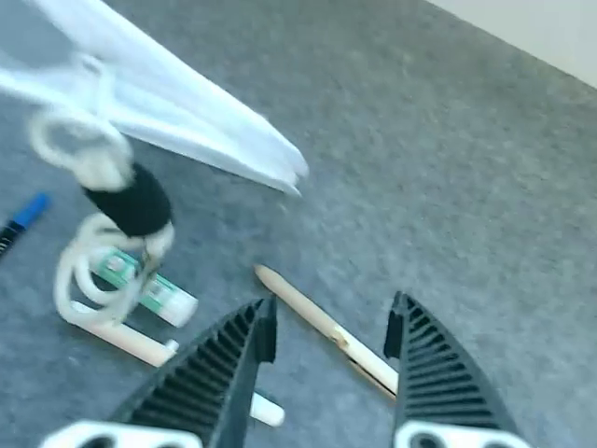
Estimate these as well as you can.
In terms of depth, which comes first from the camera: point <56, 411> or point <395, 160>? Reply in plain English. Measured from the camera, the closer of point <56, 411> and point <395, 160> is point <56, 411>.
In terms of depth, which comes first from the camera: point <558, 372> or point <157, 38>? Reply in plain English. Measured from the camera, the closer of point <558, 372> and point <157, 38> is point <558, 372>.
